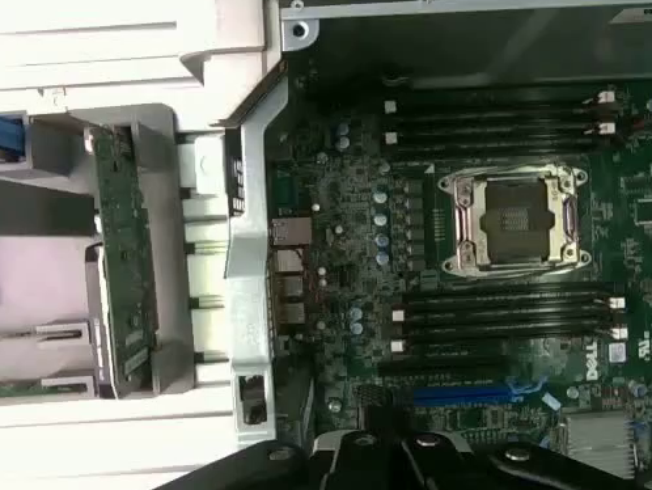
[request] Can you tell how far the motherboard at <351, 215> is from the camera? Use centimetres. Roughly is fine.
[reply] Its depth is about 35 cm.
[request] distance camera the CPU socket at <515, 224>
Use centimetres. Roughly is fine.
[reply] Its depth is about 34 cm.
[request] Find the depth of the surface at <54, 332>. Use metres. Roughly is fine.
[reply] I'd estimate 0.36 m.
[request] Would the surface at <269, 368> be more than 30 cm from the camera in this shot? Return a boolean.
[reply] false
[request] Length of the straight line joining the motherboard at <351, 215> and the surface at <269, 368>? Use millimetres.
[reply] 167 mm
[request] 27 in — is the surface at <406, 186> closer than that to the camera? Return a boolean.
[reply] true
